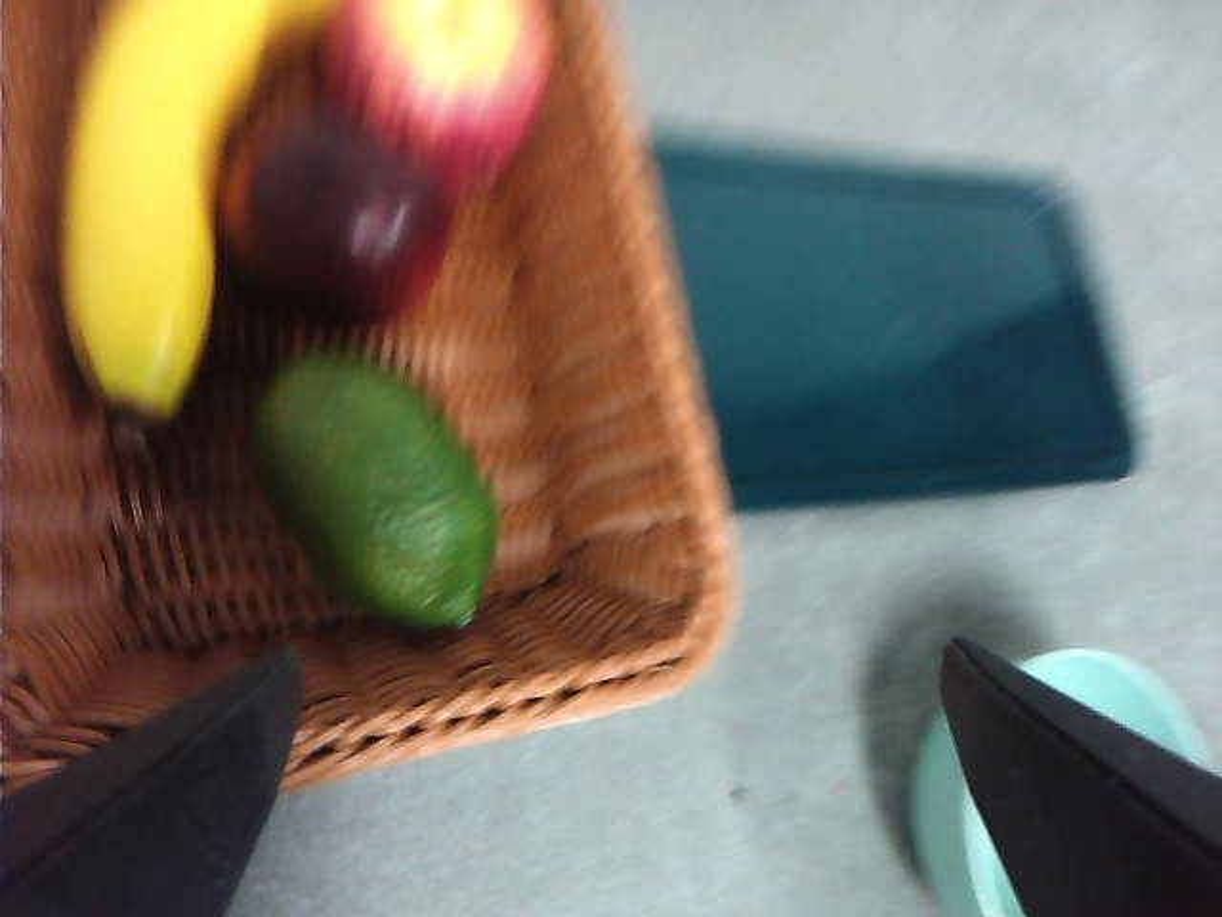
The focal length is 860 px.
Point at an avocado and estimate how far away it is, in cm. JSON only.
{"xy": [377, 490], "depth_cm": 23.1}
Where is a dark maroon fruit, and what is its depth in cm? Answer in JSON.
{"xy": [335, 213], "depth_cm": 23.7}
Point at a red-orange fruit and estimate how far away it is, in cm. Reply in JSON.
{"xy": [449, 65], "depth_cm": 25.7}
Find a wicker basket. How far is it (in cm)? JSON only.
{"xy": [659, 409], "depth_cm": 26.7}
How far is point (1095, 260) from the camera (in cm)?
47.4
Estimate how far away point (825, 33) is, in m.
0.441
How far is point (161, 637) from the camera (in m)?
0.245
